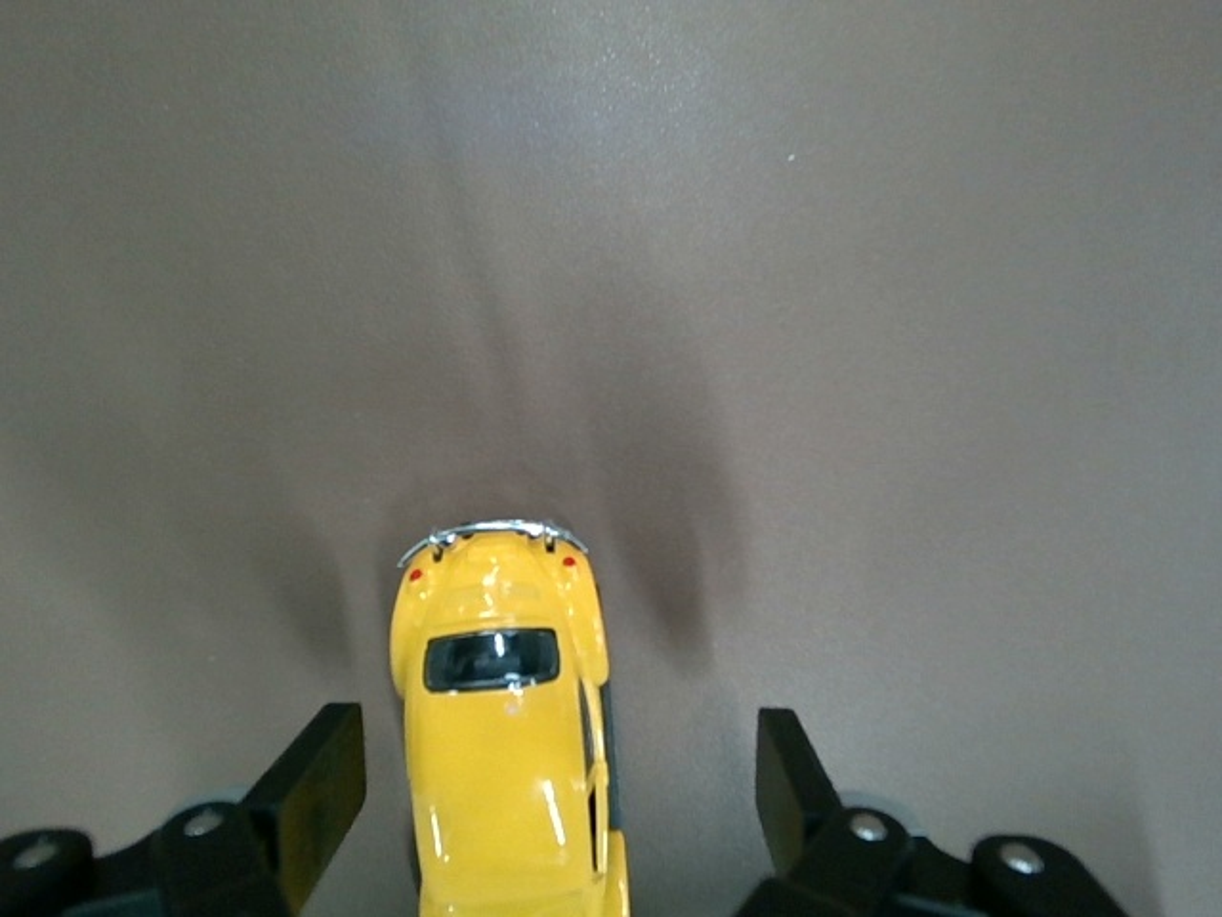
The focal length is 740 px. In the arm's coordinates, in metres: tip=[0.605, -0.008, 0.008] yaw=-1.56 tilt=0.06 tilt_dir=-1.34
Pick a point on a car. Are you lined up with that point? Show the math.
Car: at (499, 640)
Spot straight below the gripper: (566, 730)
Offset right in the picture ≈ -0.013 m
Offset up in the picture ≈ 0.026 m
Picture right, in the arm's axes = (cos(yaw), sin(yaw)) = (cos(-1.56), sin(-1.56)) = (0.011, -1.000)
Picture up, in the arm's axes = (-sin(yaw), cos(yaw)) = (1.000, 0.011)
Move = offset right × picture right + offset up × picture up = -0.013 × (0.011, -1.000) + 0.026 × (1.000, 0.011) = (0.026, 0.013) m
Target = tip + move = (0.605, -0.008) + (0.026, 0.013) = (0.631, 0.005) m
Distance to move = √(0.026² + 0.013²) = 0.029 m
Lined up (within 0.02 m)? 0.029 ≥ 0.02, so no
